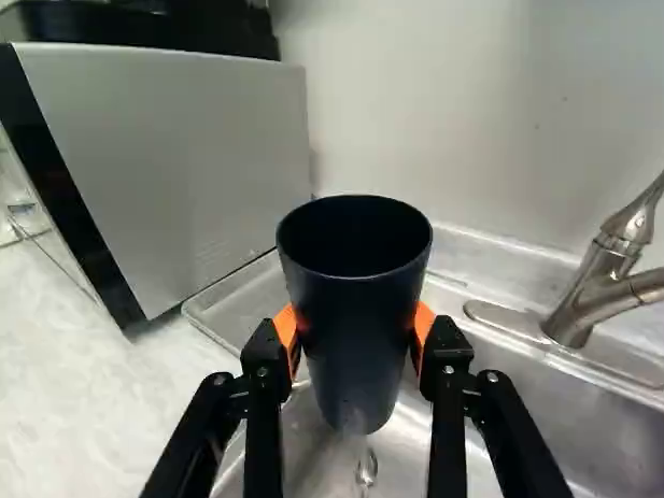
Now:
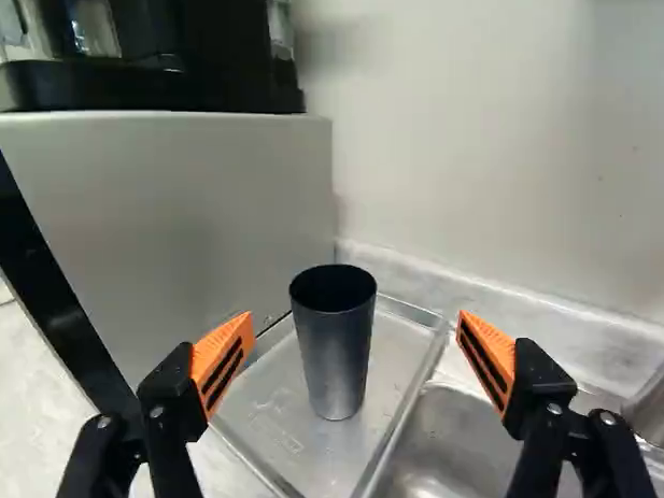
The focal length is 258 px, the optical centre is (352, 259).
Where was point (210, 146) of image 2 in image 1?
[193, 83]
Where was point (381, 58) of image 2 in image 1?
[353, 9]
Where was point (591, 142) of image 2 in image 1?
[530, 92]
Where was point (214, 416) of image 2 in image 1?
[206, 325]
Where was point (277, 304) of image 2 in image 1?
[260, 243]
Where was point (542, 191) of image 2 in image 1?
[490, 139]
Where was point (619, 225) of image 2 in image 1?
[551, 168]
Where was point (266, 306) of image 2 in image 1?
[248, 240]
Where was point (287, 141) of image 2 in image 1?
[264, 85]
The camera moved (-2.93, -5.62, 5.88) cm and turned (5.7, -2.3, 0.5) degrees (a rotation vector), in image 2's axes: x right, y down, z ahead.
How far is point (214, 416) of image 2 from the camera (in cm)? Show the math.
Match in image 1: (206, 325)
Lens distortion: small
Without the rotation = (206, 325) rotated by (-5.7, 2.3, -0.5) degrees = (216, 353)
Parallax in y = 353 − 416 = -63 px
Pixels from centre = 353 − 259 = 94 px
Depth = (focal length × move down − pixels from centre × move ahead) / parallax = (258 × (-5.62) − 94 × 5.88) / (-63) = (-1449.96 − 552.72) / (-63) = -2002.68 / (-63) = 31.8 cm
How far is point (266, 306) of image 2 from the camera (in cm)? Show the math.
Match in image 1: (248, 240)
Lens distortion: small
Without the rotation = (248, 240) rotated by (-5.7, 2.3, -0.5) degrees = (260, 267)
Parallax in y = 267 − 306 = -39 px
Pixels from centre = 267 − 259 = 8 px
Depth = (focal length × move down − pixels from centre × move ahead) / parallax = (258 × (-5.62) − 8 × 5.88) / (-39) = (-1449.96 − 47.04) / (-39) = -1497 / (-39) = 38.4 cm
